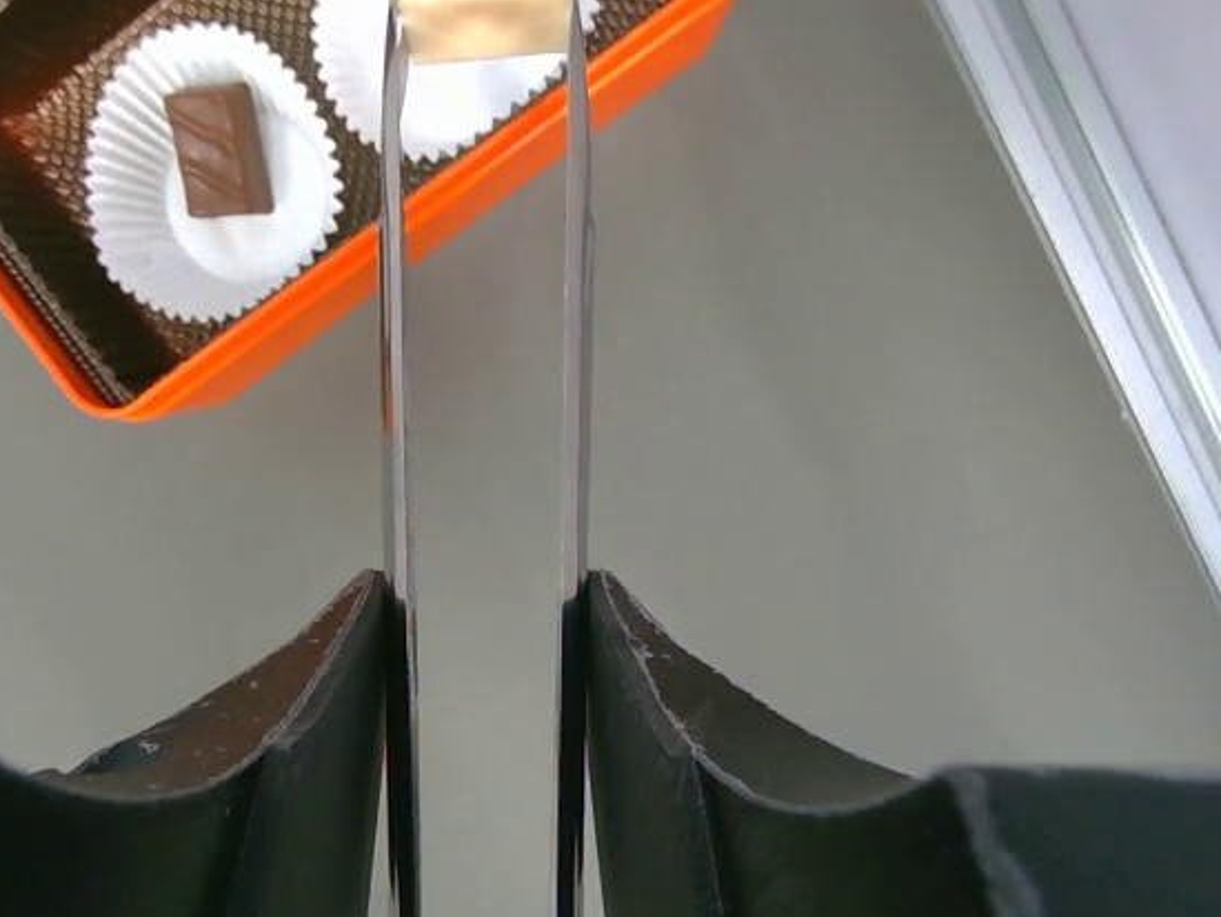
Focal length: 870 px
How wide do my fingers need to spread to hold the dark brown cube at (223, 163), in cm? 2.3 centimeters
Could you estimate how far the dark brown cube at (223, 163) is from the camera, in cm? 23.5 centimeters
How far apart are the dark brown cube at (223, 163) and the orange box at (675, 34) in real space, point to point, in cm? 12.2 centimeters
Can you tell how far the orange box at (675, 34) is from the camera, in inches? 8.1 inches
